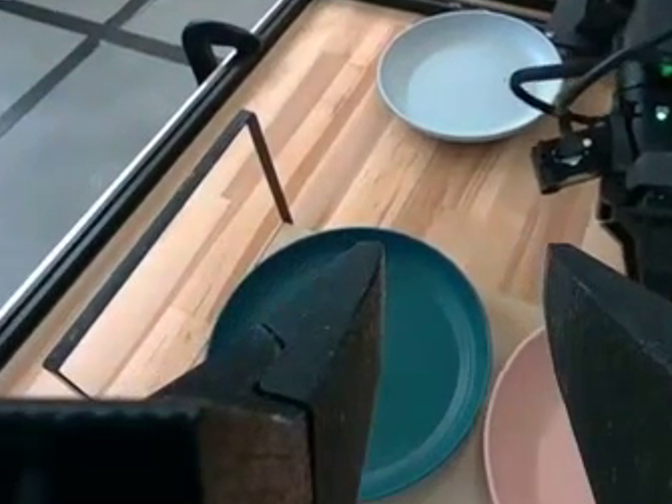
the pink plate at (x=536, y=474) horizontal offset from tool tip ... 6.9 centimeters to the right
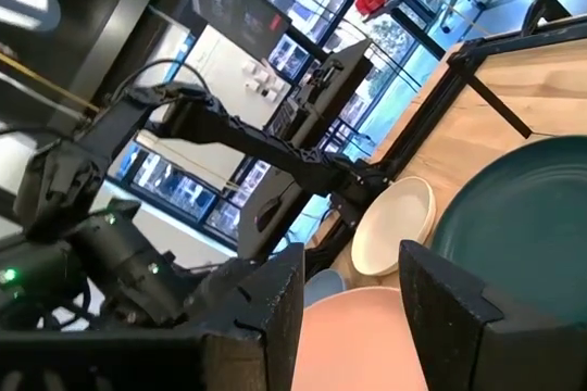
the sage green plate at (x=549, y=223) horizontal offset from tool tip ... 19.3 centimeters to the right
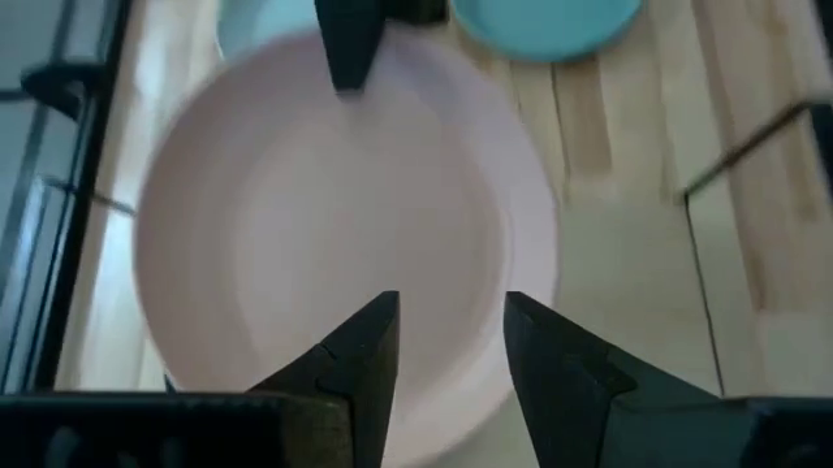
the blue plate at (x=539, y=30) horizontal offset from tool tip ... 10.4 centimeters to the right
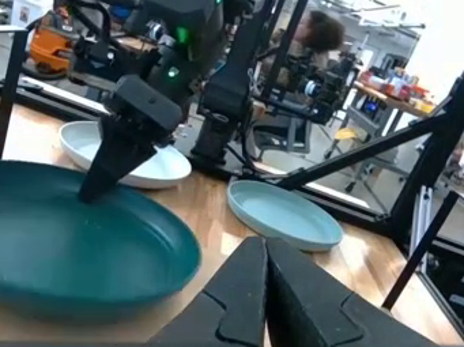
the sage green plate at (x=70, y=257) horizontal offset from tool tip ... 12.8 centimeters to the left
